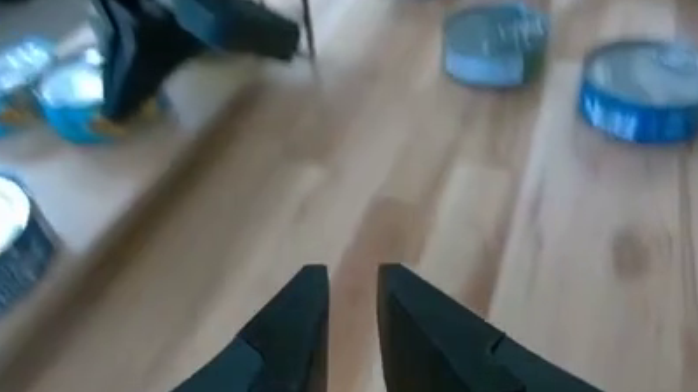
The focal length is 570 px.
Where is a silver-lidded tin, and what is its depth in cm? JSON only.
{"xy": [495, 34], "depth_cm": 44.6}
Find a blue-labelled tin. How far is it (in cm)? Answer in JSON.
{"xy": [649, 90], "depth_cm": 36.8}
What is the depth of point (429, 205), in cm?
36.0
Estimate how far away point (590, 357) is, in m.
0.27
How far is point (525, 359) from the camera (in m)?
0.07
